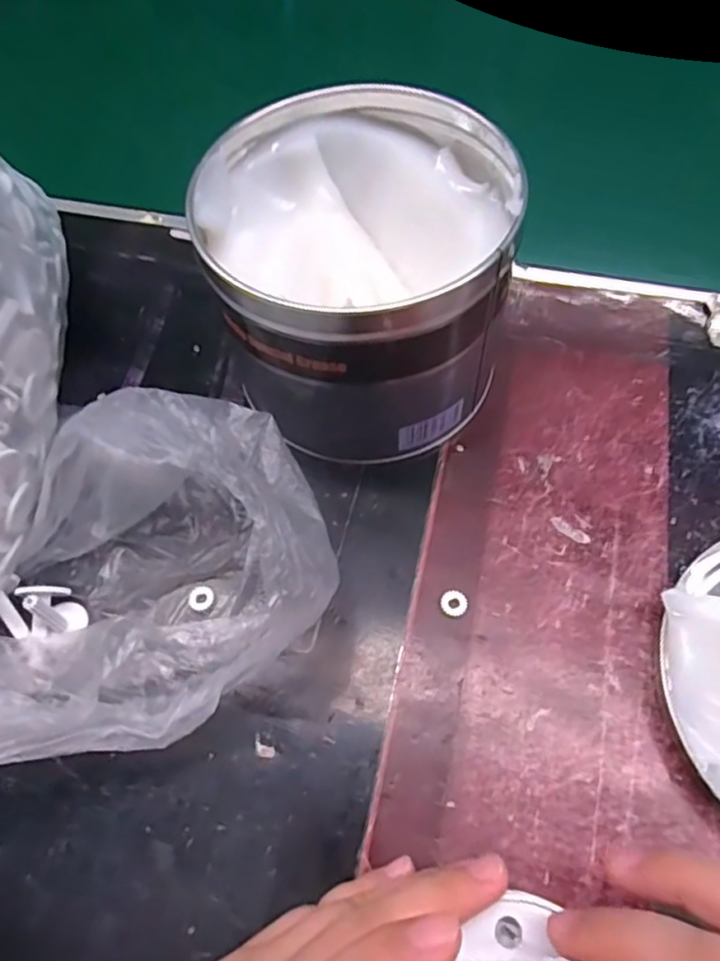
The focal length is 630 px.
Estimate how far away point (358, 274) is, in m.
0.237
